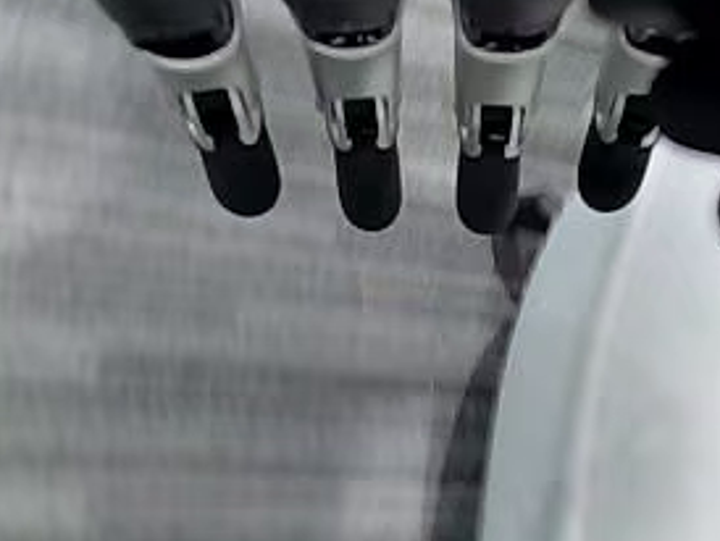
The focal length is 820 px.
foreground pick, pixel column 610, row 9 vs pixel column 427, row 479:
Pixel column 610, row 9
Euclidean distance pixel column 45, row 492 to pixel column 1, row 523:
3.2 cm
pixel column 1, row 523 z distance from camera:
56.1 cm
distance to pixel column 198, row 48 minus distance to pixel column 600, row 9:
6.6 cm
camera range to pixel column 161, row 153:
63.8 cm
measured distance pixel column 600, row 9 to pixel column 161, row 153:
58.9 cm
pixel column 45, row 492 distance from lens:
57.0 cm
